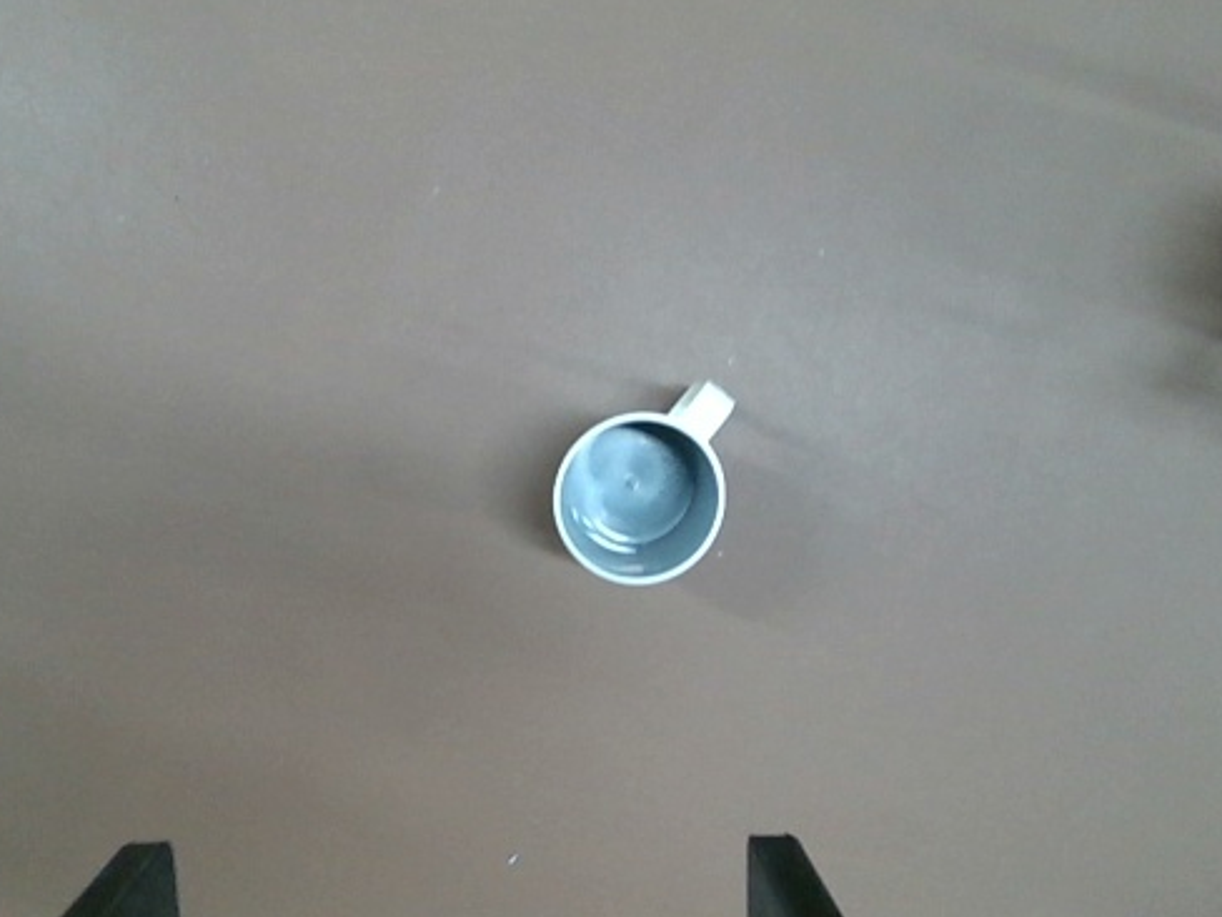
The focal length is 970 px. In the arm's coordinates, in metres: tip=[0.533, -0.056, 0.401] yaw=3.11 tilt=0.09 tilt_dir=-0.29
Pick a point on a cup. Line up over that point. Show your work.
Cup: pixel (637, 497)
Where the gripper would land: (559, 547)
Gap right in the image ~ 0.043 m
Gap up in the image ~ 0.022 m
Image right, in the arm's axes = (cos(yaw), sin(yaw)) = (cos(3.11), sin(3.11)) = (-1.000, 0.032)
Image up, in the arm's axes = (-sin(yaw), cos(yaw)) = (-0.032, -1.000)
Move = gap right * image right + gap up * image up = 0.043 * (-1.000, 0.032) + 0.022 * (-0.032, -1.000) = (-0.044, -0.021) m
New position = tip + move = (0.533, -0.056) + (-0.044, -0.021) = (0.489, -0.077) m
Distance to move = sqrt((-0.044)**2 + (-0.021)**2) = 0.049 m
Lined up to begin with (within 0.02 m)? 0.049 >= 0.02, so no
